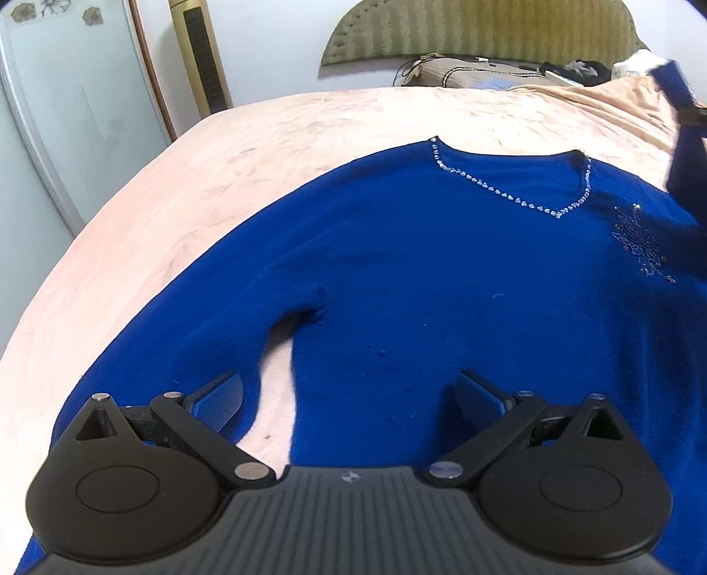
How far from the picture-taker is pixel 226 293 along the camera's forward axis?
8.82 inches

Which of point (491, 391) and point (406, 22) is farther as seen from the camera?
point (406, 22)

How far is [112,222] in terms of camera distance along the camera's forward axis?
34.3 cm

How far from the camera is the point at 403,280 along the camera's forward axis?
0.215 m

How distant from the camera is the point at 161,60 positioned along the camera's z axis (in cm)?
98.8

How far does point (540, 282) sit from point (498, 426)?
0.525ft

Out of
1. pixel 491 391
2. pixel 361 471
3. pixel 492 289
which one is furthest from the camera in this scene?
pixel 492 289

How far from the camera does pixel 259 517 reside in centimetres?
4.6

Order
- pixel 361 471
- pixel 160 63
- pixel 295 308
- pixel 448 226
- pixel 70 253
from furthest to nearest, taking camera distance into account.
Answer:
pixel 160 63
pixel 70 253
pixel 448 226
pixel 295 308
pixel 361 471

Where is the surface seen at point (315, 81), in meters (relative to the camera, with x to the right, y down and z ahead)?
(-0.144, -0.898, 1.190)

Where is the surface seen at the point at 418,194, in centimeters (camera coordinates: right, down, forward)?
(6.1, -8.9, 28.2)

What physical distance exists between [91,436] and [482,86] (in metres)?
1.031

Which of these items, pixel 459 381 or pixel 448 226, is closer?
pixel 459 381

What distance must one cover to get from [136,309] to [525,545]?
0.278m

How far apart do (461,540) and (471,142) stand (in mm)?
420

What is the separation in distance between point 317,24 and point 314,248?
130.5 cm

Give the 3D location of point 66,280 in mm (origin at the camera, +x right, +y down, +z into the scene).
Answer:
(-323, -16, 275)

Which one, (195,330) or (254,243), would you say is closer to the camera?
(195,330)

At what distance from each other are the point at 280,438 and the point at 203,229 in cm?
21.9

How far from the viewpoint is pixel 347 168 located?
0.302 meters

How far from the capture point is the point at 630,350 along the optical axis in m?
0.151

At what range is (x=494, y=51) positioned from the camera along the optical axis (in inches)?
42.79

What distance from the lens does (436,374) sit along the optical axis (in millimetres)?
166
